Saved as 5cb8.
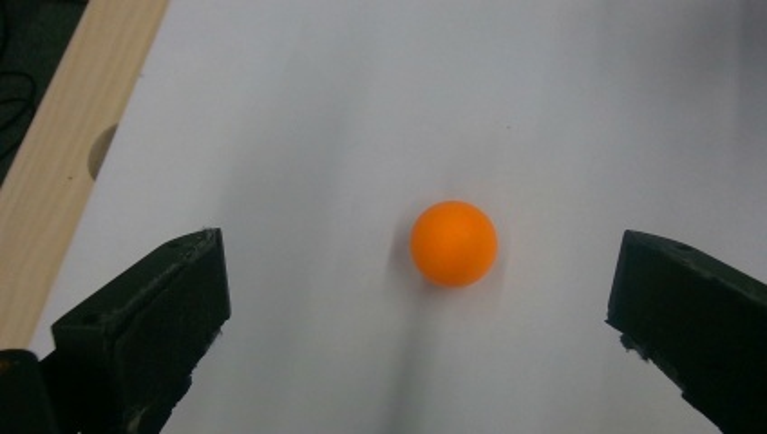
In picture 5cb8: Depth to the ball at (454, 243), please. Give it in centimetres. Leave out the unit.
16.9

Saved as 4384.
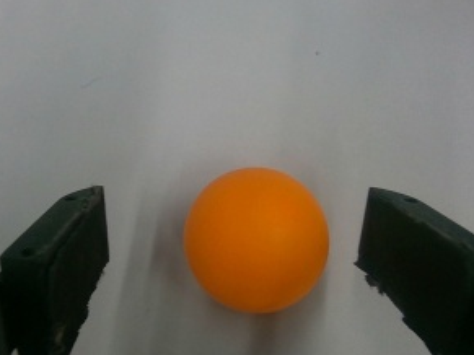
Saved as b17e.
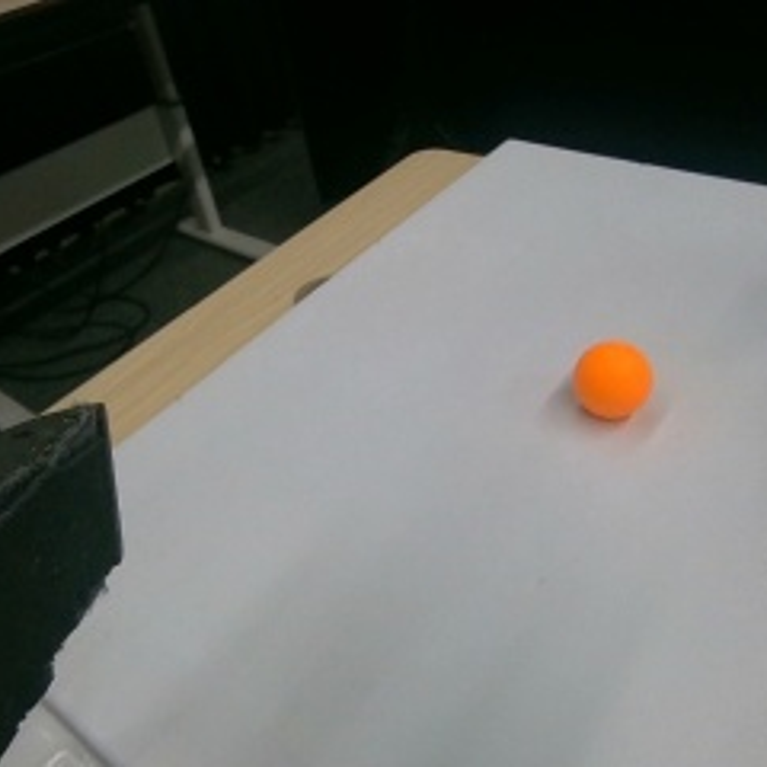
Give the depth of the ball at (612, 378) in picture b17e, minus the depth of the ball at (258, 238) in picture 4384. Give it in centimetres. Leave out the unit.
26.5

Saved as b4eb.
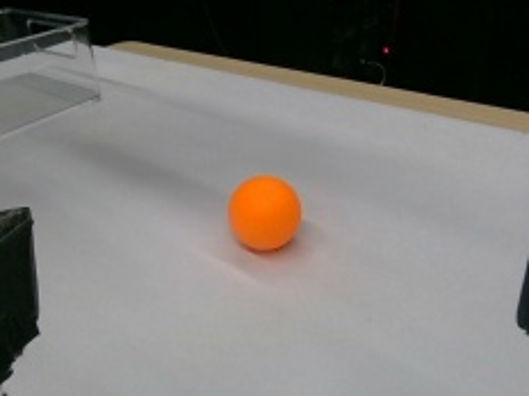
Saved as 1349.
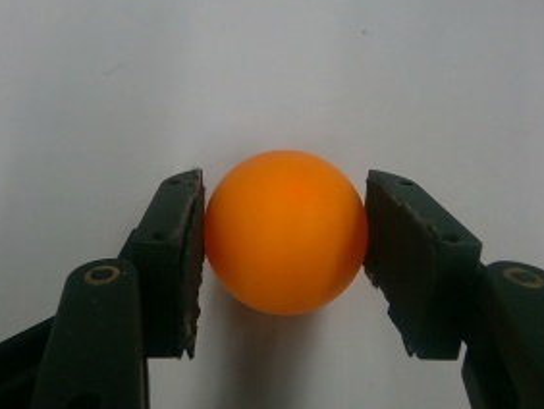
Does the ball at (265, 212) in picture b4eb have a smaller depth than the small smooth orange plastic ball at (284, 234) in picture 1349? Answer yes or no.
no

